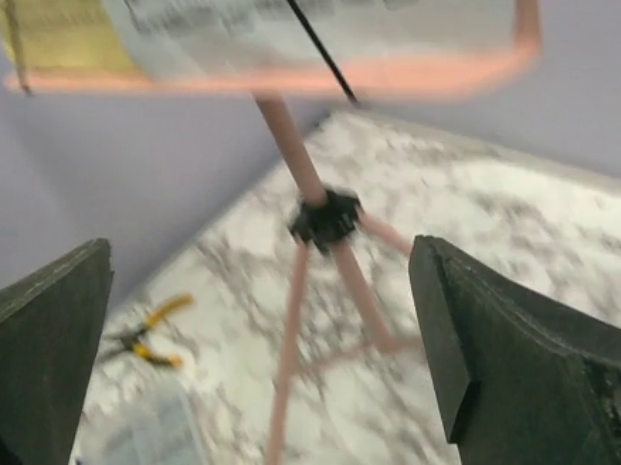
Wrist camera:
If the picture loses rows of pixels from its bottom, does the yellow page located at 68,34 outlast the tripod leg located at 302,257? Return JSON. Answer: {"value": "yes"}
Where would you grab the yellow page located at 68,34, its left or right side, to pull it out toward the nearest side edge of the image? Return JSON. Answer: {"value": "left"}
If the tripod leg located at 302,257 drifted to the right in the image, would it gain clearance from the yellow page located at 68,34? Return JSON. Answer: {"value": "yes"}
